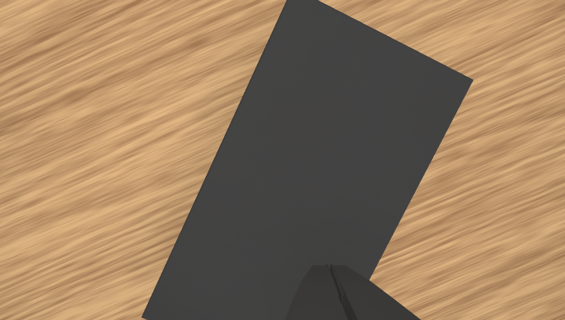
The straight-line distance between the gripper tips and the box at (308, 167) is 44 mm.
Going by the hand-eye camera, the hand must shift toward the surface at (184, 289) down.
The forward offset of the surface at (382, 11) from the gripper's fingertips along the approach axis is 71 mm.
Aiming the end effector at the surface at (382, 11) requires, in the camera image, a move up.
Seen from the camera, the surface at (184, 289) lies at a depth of 164 mm.
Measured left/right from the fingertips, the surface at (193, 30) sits 67 mm left.
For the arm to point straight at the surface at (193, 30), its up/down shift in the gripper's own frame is 110 mm up.
